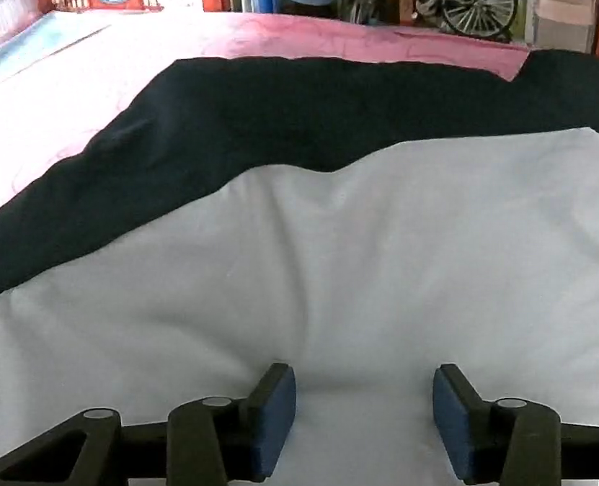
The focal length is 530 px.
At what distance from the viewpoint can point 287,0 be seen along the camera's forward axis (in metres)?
0.501

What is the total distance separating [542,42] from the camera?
1.291ft

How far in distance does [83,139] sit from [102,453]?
33.0 cm

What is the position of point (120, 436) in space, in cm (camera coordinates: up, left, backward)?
(-3.3, 3.1, -8.7)

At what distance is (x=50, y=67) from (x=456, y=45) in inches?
15.77

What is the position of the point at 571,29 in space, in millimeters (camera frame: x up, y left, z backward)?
(171, -209, -371)

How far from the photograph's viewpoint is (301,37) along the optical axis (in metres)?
0.456

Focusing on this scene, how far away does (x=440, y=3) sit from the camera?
1.432ft

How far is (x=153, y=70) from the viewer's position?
1.463 feet

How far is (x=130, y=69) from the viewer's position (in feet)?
1.496

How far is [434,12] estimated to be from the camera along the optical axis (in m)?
0.445

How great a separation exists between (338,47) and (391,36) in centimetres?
4.7

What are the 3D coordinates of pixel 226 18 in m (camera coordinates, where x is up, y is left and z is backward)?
(0.229, 0.078, -0.527)

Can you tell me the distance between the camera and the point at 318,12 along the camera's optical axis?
1.620 ft

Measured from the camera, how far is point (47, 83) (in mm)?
474
